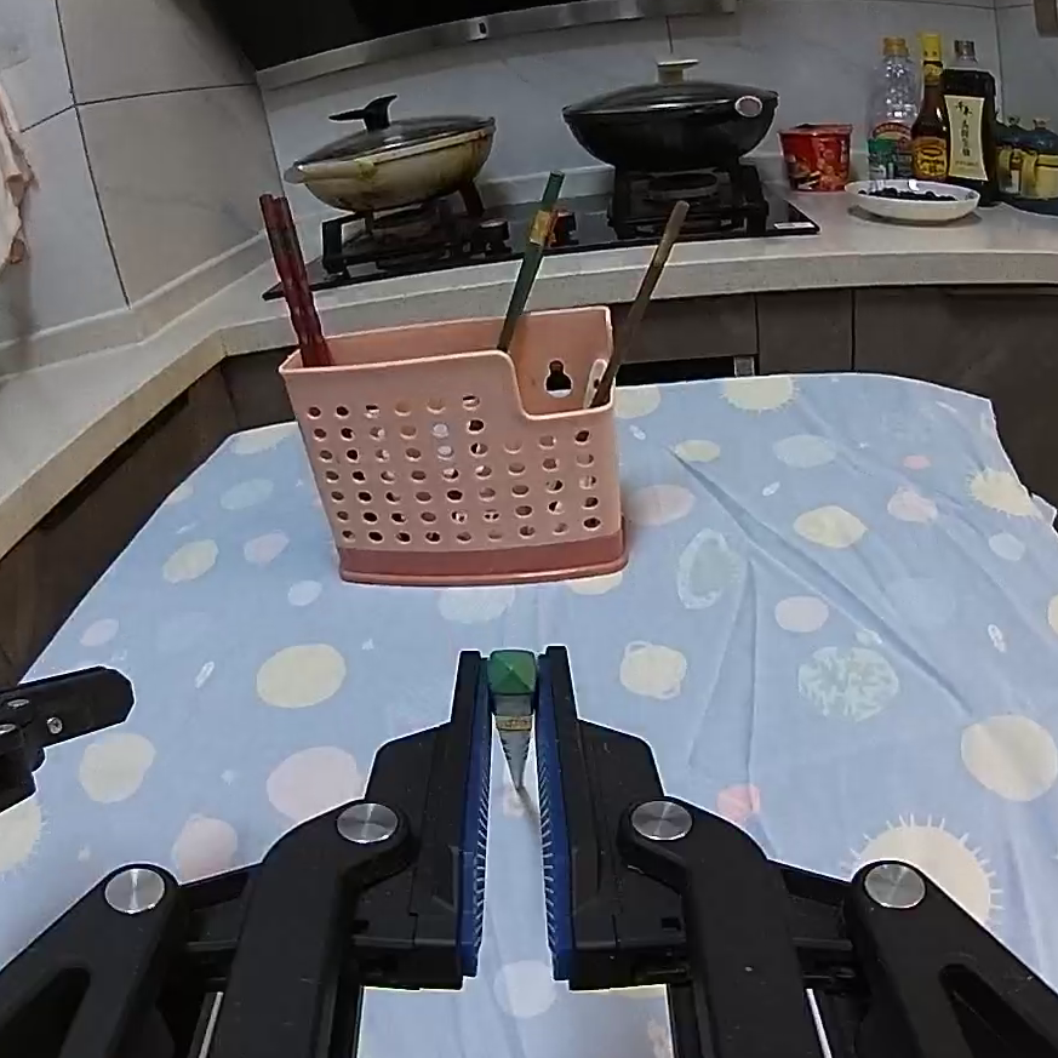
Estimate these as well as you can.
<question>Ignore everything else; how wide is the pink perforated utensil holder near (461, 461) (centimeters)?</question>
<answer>About 18.0 centimeters.</answer>
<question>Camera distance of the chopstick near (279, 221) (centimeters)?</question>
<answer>About 42.6 centimeters.</answer>
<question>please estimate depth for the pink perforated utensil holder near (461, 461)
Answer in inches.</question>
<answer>About 16.4 inches.</answer>
